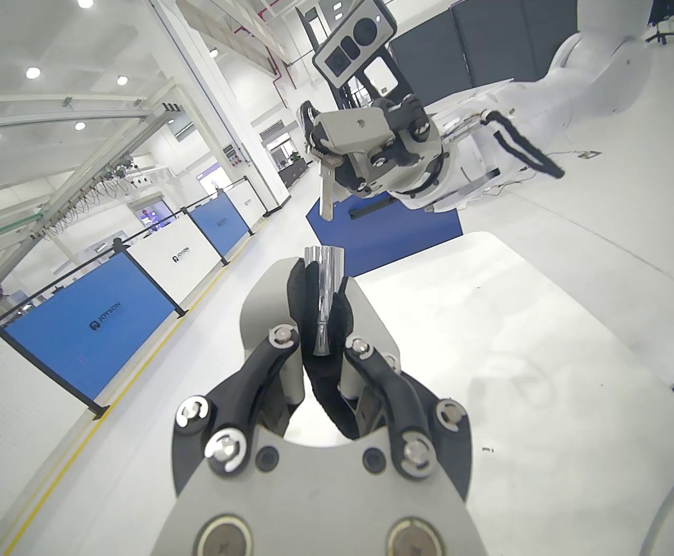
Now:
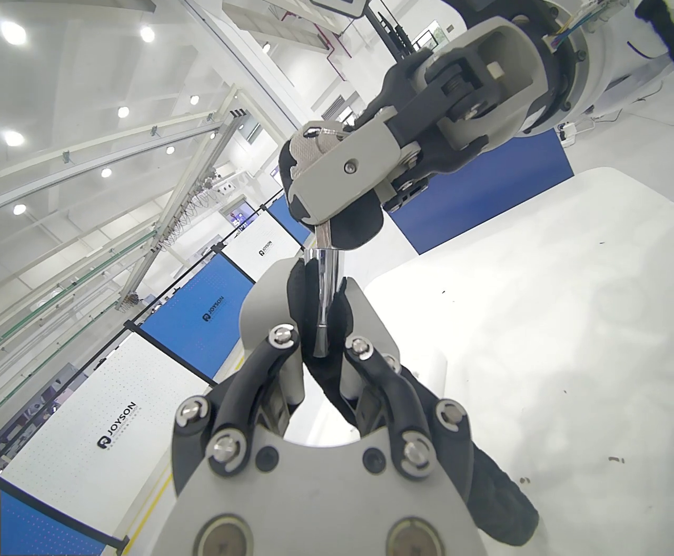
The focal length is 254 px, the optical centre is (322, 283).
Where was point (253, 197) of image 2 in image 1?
[172, 197]
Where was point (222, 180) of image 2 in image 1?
[139, 171]
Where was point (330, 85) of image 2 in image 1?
[272, 108]
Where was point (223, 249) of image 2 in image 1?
[128, 249]
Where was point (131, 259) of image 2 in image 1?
[2, 243]
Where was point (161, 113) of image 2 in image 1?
[79, 86]
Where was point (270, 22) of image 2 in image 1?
[222, 30]
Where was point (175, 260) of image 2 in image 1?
[60, 252]
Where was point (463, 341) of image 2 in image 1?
hidden
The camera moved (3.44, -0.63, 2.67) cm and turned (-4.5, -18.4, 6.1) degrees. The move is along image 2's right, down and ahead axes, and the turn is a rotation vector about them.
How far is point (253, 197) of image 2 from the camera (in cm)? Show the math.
In image 1: (172, 197)
Lens distortion: small
Without the rotation = (172, 197) rotated by (4.5, 18.4, -6.1) degrees = (257, 197)
Parallax in x = 257 - 253 = 4 px, too small to triangulate
Depth ≈ 689.1 cm
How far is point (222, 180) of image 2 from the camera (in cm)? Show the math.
In image 1: (139, 171)
Lens distortion: too large to triangulate
Depth ≈ 659.4 cm
